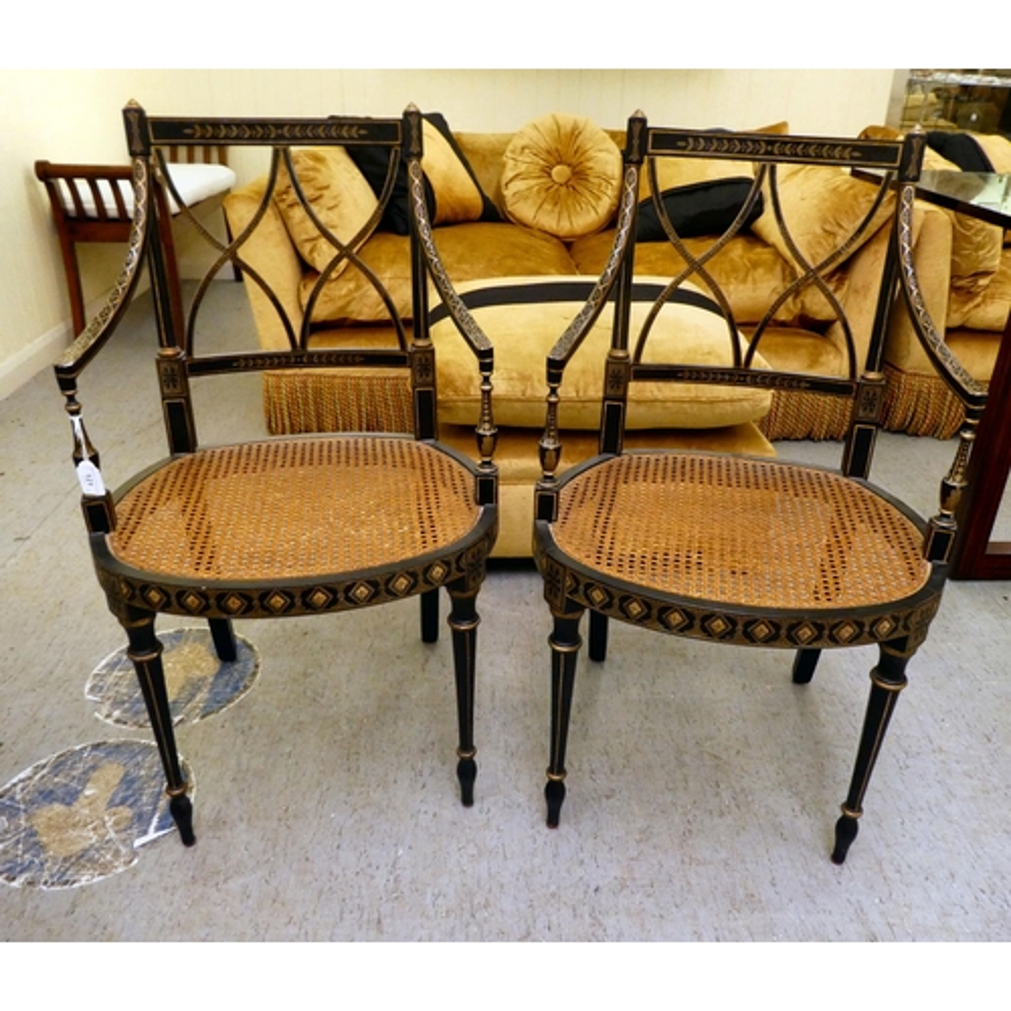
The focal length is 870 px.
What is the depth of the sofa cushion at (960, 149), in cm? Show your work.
Edge pixels: (932, 130), (994, 172)
Physical span ≈ 27.1 cm
Apparent span = √((994 − 932)² + (172 − 130)²) = 75 px
Distance from the camera = focal length × physical span ÷ apparent span = 870 × 27.1 ÷ 75 = 314.4 cm
